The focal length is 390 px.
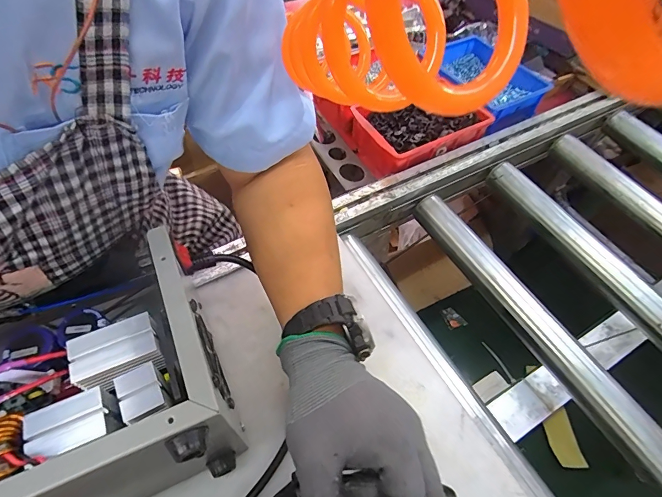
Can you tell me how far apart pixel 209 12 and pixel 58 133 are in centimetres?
11.3

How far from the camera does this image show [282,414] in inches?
15.58

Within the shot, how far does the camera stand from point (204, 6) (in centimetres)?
23.1

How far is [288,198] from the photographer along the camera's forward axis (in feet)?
1.154

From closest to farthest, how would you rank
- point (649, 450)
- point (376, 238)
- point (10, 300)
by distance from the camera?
point (10, 300)
point (649, 450)
point (376, 238)

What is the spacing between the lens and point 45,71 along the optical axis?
7.98 inches

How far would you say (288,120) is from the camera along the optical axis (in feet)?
1.086

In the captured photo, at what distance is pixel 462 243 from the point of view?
0.547 meters

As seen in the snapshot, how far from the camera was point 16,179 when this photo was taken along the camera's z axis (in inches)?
8.65

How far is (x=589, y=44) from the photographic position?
0.040 meters

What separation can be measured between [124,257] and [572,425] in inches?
47.45

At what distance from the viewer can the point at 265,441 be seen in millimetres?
377

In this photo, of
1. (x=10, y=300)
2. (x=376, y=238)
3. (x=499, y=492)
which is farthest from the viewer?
(x=376, y=238)

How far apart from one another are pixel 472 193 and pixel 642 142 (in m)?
0.456

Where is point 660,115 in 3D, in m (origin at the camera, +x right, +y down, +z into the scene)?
(0.641, -0.259, 0.764)

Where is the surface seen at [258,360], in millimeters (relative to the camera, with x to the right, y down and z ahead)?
(-79, 121, 426)

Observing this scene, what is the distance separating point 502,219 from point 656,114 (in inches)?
18.13

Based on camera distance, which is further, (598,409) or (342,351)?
(598,409)

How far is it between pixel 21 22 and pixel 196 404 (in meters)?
0.218

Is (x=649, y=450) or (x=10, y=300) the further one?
(x=649, y=450)

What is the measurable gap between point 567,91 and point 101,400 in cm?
92.0

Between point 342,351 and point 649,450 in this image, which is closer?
point 342,351

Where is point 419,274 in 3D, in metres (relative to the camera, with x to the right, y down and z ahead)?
(0.229, 0.068, 1.014)
